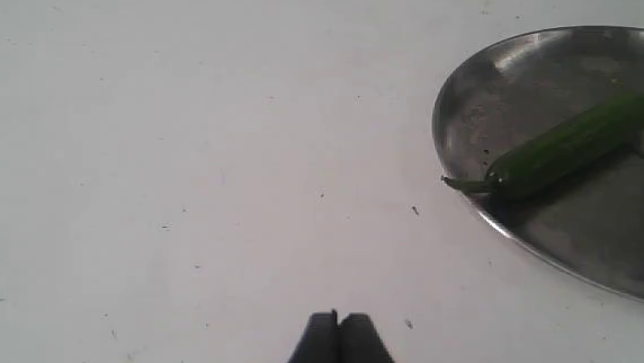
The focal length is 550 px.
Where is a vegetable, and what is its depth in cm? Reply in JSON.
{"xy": [565, 147], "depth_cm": 30.8}
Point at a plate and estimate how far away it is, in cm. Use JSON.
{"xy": [605, 242], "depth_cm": 28.0}
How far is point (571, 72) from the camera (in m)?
0.389
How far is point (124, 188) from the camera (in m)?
0.325
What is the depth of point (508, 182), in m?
0.293
